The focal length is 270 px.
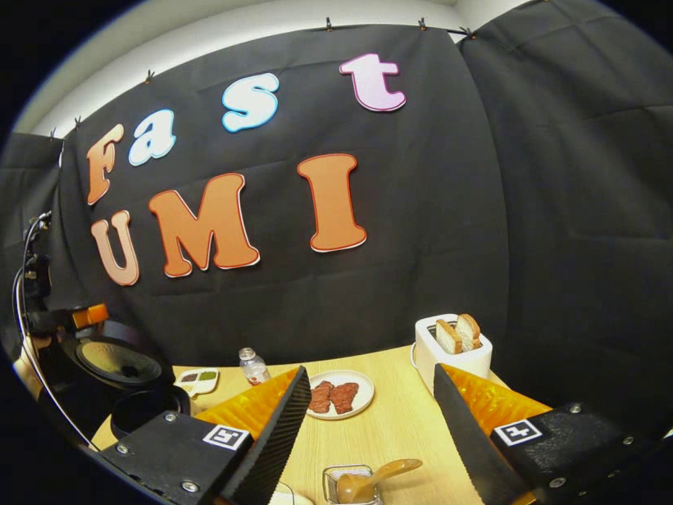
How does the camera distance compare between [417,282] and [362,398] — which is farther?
[417,282]

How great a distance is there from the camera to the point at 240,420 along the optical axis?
0.084m

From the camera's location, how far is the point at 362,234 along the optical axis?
75.6cm

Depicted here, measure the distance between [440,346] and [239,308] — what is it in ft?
2.047

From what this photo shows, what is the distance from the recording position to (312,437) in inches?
17.52

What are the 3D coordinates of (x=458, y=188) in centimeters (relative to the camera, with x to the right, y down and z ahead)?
(37.8, -23.2, 73.4)

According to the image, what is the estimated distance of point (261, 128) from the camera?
2.282ft

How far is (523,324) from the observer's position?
28.74 inches

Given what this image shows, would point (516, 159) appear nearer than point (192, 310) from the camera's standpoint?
Yes

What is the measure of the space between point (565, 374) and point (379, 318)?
0.708 m

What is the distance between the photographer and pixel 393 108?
0.692 m

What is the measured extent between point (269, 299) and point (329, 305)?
0.634 ft

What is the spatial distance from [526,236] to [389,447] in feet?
2.611

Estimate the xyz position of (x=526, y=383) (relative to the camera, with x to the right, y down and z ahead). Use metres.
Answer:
(0.707, 0.578, 0.682)

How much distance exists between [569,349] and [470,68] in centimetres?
124.0

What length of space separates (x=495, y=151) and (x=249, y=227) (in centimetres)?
86.7

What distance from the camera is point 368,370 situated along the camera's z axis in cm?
68.5

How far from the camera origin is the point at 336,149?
28.00 inches

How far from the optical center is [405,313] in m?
0.802

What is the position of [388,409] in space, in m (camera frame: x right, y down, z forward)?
(0.107, 0.412, 0.494)
